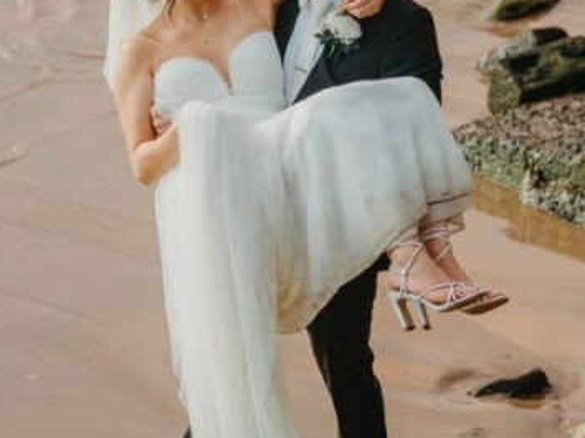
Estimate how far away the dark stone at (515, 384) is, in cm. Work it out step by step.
Edge pixels: (469, 396), (548, 375)
Real size ≈ 29.9 cm
Size in pixels = √((548 - 469)² + (396 - 375)²) = 82 px
Focal length ≈ 1780 px
Depth = focal length · real size / size in pixels = 1780 · 29.9 / 82 = 649.0 cm
